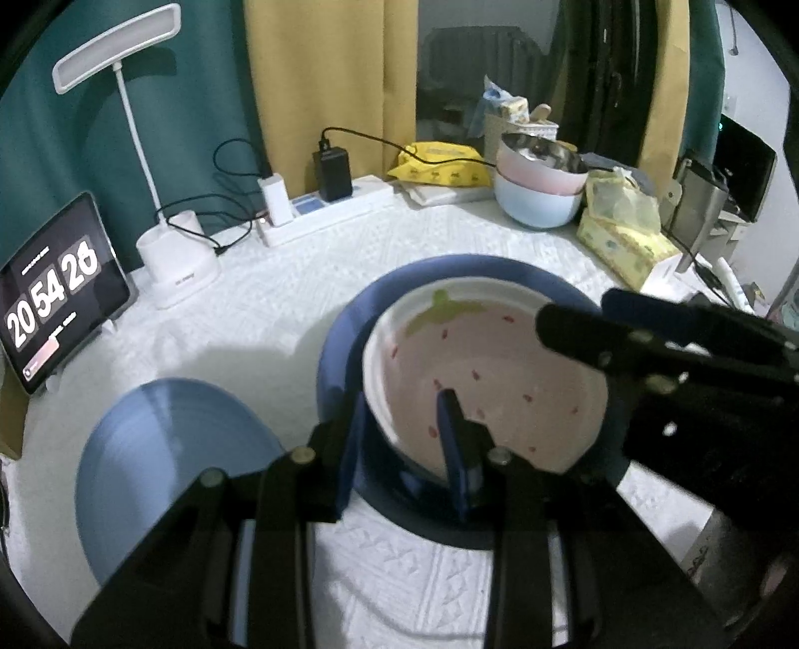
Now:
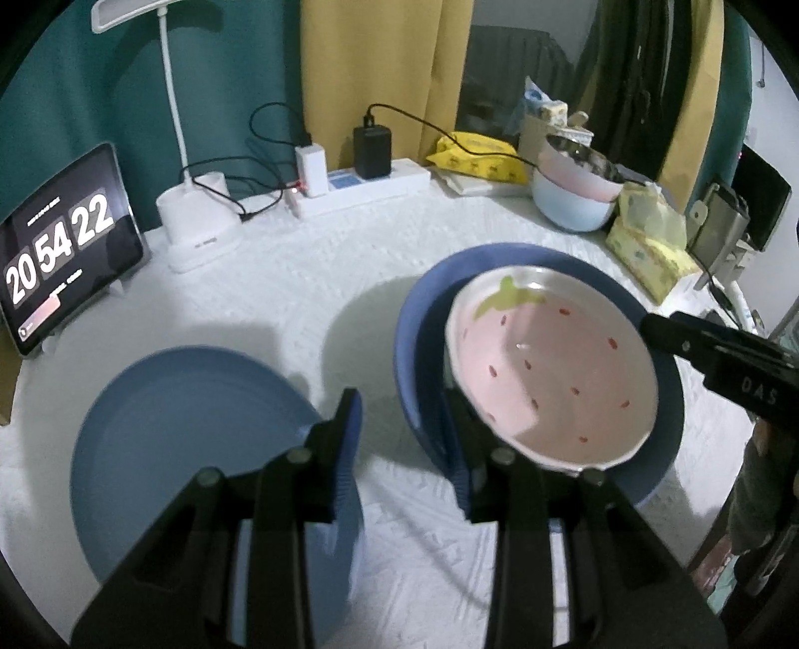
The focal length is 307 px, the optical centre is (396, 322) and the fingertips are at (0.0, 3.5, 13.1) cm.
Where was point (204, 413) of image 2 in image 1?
[185, 438]
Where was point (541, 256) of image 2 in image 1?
[477, 264]
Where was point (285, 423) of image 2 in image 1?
[249, 447]
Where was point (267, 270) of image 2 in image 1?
[239, 300]
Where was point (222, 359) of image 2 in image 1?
[198, 389]
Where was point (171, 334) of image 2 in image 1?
[155, 367]
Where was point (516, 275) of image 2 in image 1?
[450, 288]
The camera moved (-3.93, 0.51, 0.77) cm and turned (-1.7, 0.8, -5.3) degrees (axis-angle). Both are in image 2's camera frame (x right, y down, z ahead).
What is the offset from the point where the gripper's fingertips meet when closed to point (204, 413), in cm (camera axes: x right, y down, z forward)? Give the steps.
Same point in image 1: (185, 438)
Lens distortion: too large to triangulate
Depth by eye ≈ 16.5 cm
Right of the camera ≈ -12.5 cm
Down from the camera ≈ 5.9 cm
Offset = (right, down, depth) - fingertips = (-12.5, 5.9, 16.5) - (0.0, 3.5, 13.1) = (-12.5, 2.4, 3.4) cm
Between the fingers? no
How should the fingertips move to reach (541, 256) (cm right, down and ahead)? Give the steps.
Same point in image 1: (477, 264)
Lens distortion: too large to triangulate
Depth by eye ≈ 18.2 cm
Right of the camera ≈ 9.5 cm
Down from the camera ≈ -4.3 cm
Offset = (right, down, depth) - fingertips = (9.5, -4.3, 18.2) - (0.0, 3.5, 13.1) = (9.5, -7.8, 5.1) cm
Between the fingers? no
